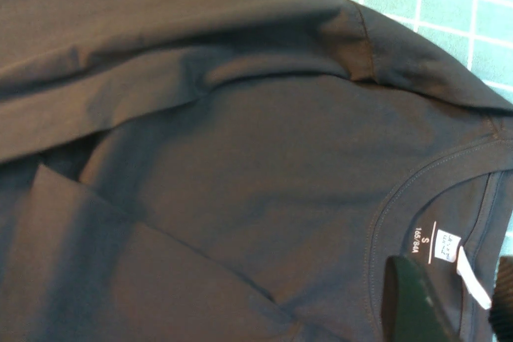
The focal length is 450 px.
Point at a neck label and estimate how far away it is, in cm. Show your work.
Location: (448, 244)
Edge pixels: (443, 259), (449, 233)
Size in the image = √((449 - 443)² + (259 - 233)²) = 27 px
Physical size ≈ 1.9 cm
Depth = focal length · physical size / size in the image = 450 · 1.9 / 27 = 31.7 cm
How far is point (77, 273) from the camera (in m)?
0.296
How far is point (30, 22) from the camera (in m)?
0.329
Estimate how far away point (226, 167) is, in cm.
32.5
